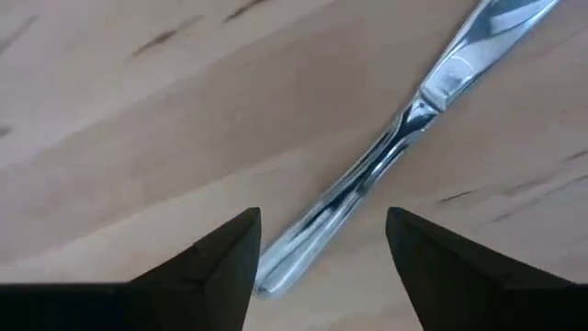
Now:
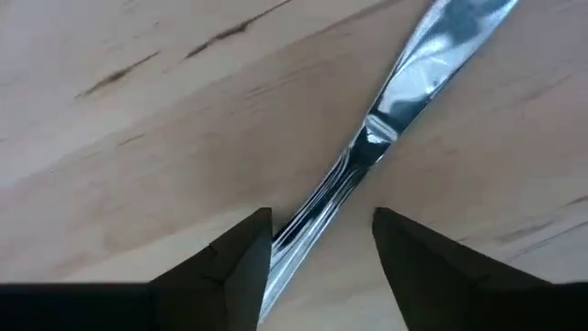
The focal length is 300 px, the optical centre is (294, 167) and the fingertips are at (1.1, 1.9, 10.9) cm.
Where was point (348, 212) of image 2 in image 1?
[388, 181]
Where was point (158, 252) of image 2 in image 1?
[188, 205]
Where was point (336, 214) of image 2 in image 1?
[377, 183]
